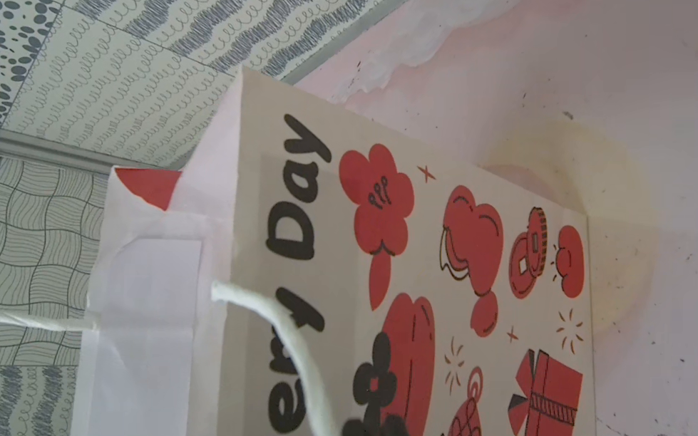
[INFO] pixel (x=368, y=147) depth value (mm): 181
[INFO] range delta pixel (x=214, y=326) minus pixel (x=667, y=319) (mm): -142
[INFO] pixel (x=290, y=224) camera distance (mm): 152
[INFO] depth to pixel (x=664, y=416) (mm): 272
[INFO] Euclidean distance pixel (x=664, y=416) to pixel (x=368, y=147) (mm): 231
